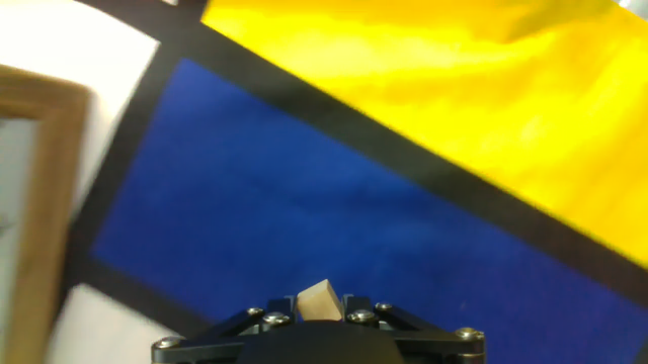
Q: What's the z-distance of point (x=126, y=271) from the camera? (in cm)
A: 33.2 cm
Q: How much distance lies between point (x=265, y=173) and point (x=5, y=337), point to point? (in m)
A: 0.209 m
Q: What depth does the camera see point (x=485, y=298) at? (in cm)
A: 31.6 cm
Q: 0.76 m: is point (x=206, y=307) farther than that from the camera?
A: no
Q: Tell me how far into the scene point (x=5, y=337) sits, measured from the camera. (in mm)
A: 311 mm
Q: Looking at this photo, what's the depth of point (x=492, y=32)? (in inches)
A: 11.5 in
